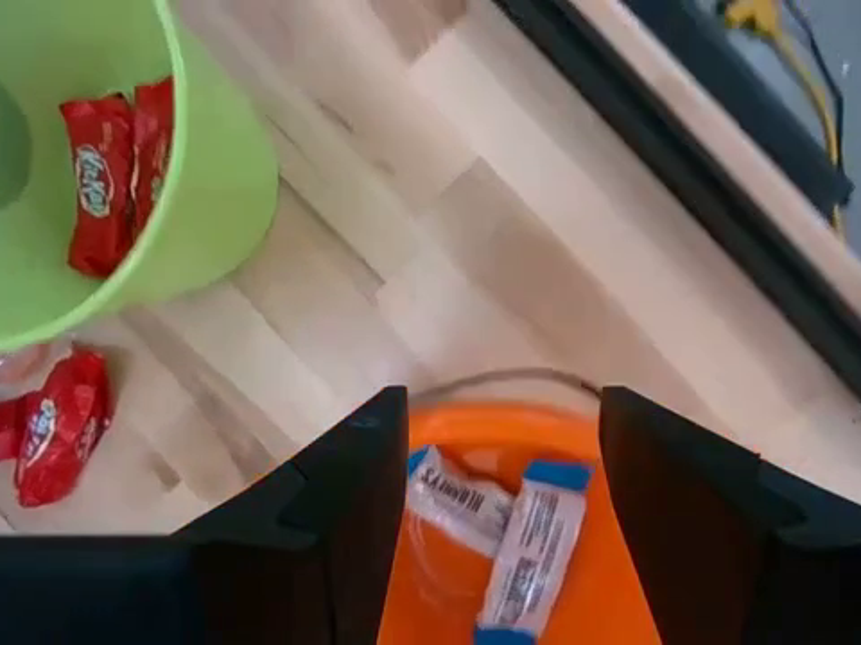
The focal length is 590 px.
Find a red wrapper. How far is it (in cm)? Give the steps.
Position in the image: (69, 405)
Edges: (55, 500), (77, 347)
Apparent size = √((77 − 55)² + (500 − 347)²) = 155 px
Physical size ≈ 7.7 cm
Depth = focal length × physical size ÷ apparent size = 590 × 7.7 ÷ 155 = 29.3 cm
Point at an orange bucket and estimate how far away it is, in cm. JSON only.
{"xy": [492, 436], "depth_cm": 26.4}
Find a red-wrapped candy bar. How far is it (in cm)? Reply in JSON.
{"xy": [153, 126], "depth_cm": 26.7}
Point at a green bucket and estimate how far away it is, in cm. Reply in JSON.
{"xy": [2, 56], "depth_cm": 23.6}
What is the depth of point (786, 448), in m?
0.27
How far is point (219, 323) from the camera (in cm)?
29.0
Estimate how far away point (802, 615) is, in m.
0.06
